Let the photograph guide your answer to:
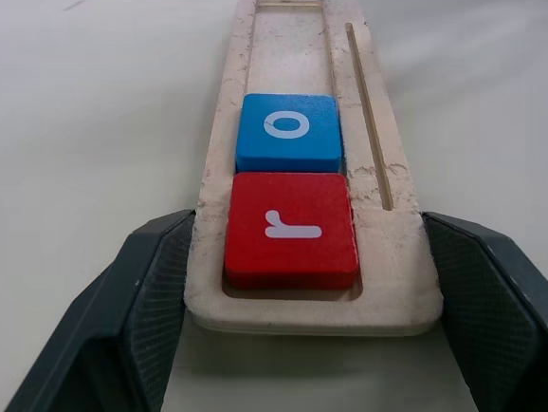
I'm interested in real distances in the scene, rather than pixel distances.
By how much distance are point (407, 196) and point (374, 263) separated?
0.081 ft

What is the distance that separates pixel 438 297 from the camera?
8.3 centimetres

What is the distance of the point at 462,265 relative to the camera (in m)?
0.078

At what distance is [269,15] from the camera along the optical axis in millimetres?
193

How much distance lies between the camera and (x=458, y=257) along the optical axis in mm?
80

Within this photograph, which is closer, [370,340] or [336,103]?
[370,340]

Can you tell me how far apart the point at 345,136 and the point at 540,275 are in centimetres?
7.0

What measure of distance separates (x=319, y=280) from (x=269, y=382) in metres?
0.027

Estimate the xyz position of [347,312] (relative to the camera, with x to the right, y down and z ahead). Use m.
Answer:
(0.016, 0.023, 0.082)

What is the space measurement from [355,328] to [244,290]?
0.086ft

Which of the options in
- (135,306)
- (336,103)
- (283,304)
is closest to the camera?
(135,306)

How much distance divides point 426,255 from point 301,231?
0.031 m

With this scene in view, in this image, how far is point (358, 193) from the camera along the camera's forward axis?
104 mm

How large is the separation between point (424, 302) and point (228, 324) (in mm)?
43

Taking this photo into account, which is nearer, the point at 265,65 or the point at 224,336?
the point at 224,336

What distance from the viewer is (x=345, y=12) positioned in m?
0.186

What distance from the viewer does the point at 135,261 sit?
6.9cm

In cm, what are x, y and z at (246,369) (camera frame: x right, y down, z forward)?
(-0.7, 3.9, 9.0)

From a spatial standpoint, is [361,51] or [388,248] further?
[361,51]

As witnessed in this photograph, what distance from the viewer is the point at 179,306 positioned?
81 millimetres

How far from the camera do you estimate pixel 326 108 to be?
0.119m

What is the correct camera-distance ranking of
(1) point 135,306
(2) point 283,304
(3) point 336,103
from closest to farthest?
(1) point 135,306 < (2) point 283,304 < (3) point 336,103

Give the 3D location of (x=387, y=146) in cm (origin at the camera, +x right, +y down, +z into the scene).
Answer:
(3.6, -1.9, 11.6)
